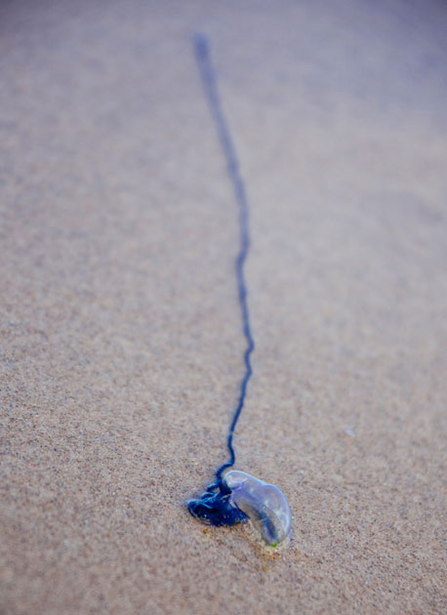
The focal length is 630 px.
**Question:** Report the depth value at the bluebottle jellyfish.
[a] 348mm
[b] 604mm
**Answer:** [a]

